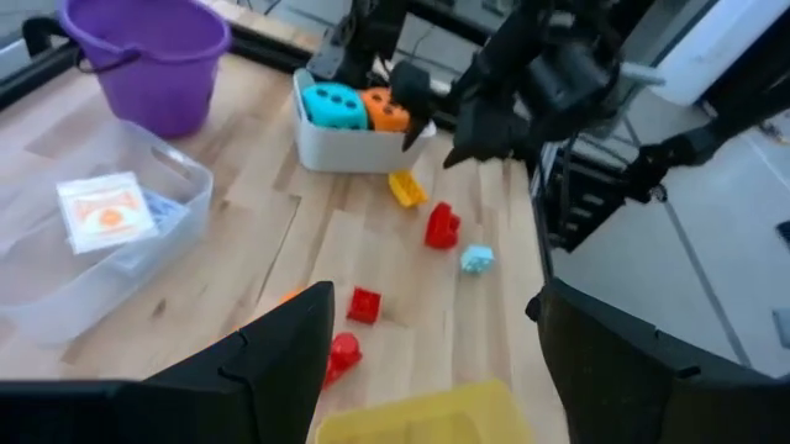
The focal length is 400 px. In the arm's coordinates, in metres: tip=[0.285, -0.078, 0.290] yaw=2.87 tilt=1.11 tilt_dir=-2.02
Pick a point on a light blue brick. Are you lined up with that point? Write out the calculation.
Light blue brick: pixel (477, 258)
Going straight down, the gripper lands: below the image
Gap right in the image ≈ 0.193 m
Gap up in the image ≈ 0.259 m
Image right, in the arm's axes = (cos(yaw), sin(yaw)) = (cos(2.87), sin(2.87)) = (-0.963, 0.268)
Image up, in the arm's axes = (-sin(yaw), cos(yaw)) = (-0.268, -0.963)
Move = gap right · image right + gap up · image up = 0.193 · (-0.963, 0.268) + 0.259 · (-0.268, -0.963) = (-0.255, -0.198) m
Target = tip + move = (0.285, -0.078) + (-0.255, -0.198) = (0.030, -0.276) m
Distance to move = √((-0.255)² + (-0.198)²) = 0.323 m
Lined up (within 0.02 m)? 0.323 ≥ 0.02, so no
